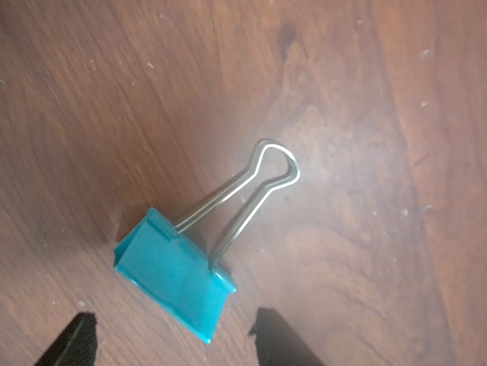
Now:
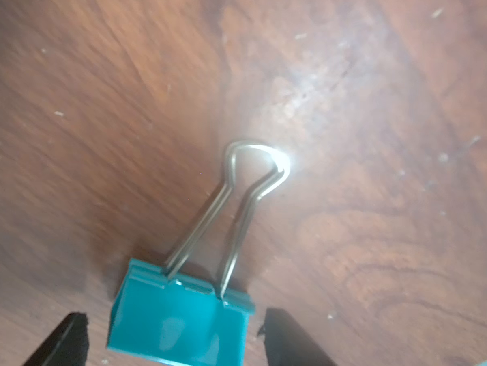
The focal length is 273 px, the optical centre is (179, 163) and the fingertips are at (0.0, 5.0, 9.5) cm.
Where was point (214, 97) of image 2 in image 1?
[264, 101]
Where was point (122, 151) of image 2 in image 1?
[183, 113]
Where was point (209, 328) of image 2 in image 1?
[196, 289]
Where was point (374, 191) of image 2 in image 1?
[351, 220]
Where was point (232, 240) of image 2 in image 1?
[236, 222]
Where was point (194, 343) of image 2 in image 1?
[181, 296]
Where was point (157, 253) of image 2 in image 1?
[173, 211]
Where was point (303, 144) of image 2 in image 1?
[313, 162]
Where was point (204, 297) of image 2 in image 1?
[199, 262]
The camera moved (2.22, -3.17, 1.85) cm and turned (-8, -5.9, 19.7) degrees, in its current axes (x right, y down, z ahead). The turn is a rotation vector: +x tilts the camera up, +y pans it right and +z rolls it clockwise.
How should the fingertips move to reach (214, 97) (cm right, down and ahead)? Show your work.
In image 1: (264, 101)
Lens distortion: small
Without the rotation = (264, 101) rotated by (8, 5.9, -19.7) degrees = (265, 24)
Disparity in y = 24 - 97 = -73 px
Pixels from centre = 24 - 163 = -139 px
Depth = (focal length * move down - pixels from centre * move ahead) / disparity = (273 * (-3.17) - (-139) * 1.85) / (-73) = (-865.41 - (-257.15)) / (-73) = -608.26 / (-73) = 8.3 cm
Right of the camera = (x - centre x) * depth / focal length = (214 - 179) * 8.3 / 273 = 1.1 cm
Down from the camera = (y - centre y) * depth / focal length = (97 - 163) * 8.3 / 273 = -2.0 cm
From the fingertips = (right, down, depth) - fingertips = (1.1, -2.0, 8.3) - (0.0, 5.0, 9.5) = (1.1, -7.0, -1.2) cm
Between the fingers? no
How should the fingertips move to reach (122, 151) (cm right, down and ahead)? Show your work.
In image 1: (183, 113)
Lens distortion: small
Without the rotation = (183, 113) rotated by (8, 5.9, -19.7) degrees = (187, 70)
Disparity in y = 70 - 151 = -81 px
Pixels from centre = 70 - 163 = -93 px
Depth = (focal length * move down - pixels from centre * move ahead) / disparity = (273 * (-3.17) - (-93) * 1.85) / (-81) = (-865.41 - (-172.05)) / (-81) = -693.36 / (-81) = 8.6 cm
Right of the camera = (x - centre x) * depth / focal length = (122 - 179) * 8.6 / 273 = -1.8 cm
Down from the camera = (y - centre y) * depth / focal length = (151 - 163) * 8.6 / 273 = -0.4 cm
From the fingertips = (right, down, depth) - fingertips = (-1.8, -0.4, 8.6) - (0.0, 5.0, 9.5) = (-1.8, -5.4, -0.9) cm
Between the fingers? no
